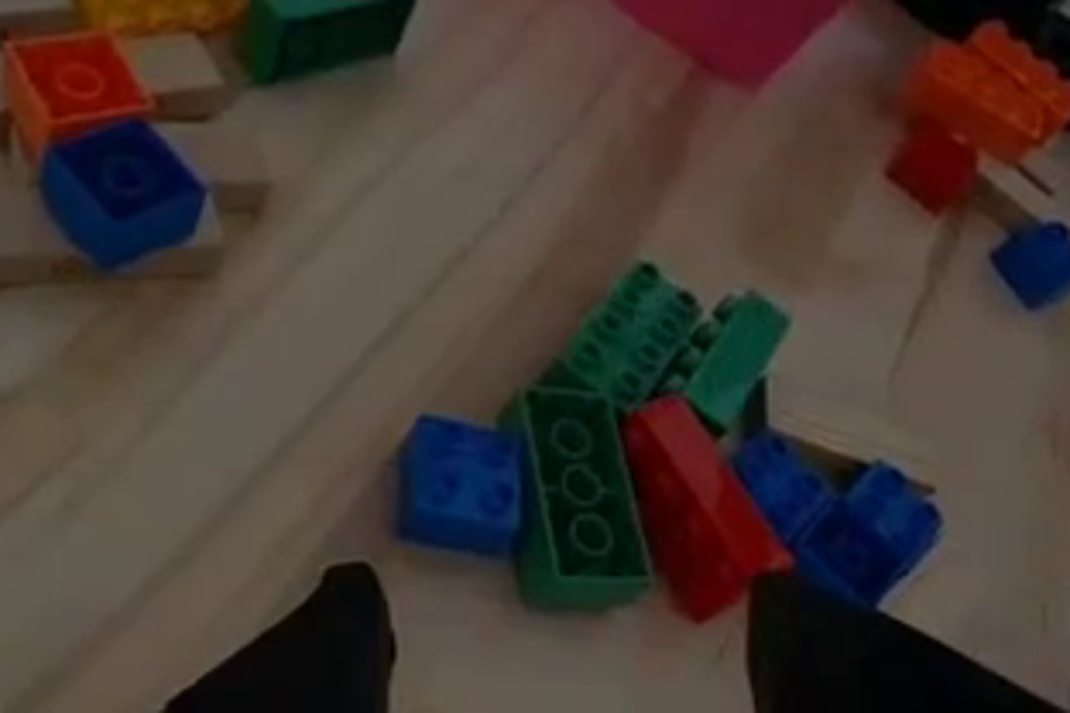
Q: If your eyes travel up the frame, which of the blue studded plastic brick at 457,512 or the pale tan block at 8,251 is the final one they meet?
A: the pale tan block
Q: Turning the image 90 degrees counterclockwise, in which half would the pale tan block at 8,251 land, top or bottom?
A: bottom
Q: Trimming the image from the top edge downward, which of the pale tan block at 8,251 or the blue studded plastic brick at 457,512 stays visible longer?
A: the blue studded plastic brick
Q: A tool is carried from the pale tan block at 8,251 straight over to the blue studded plastic brick at 457,512. Does it head left or right in the picture?
A: right
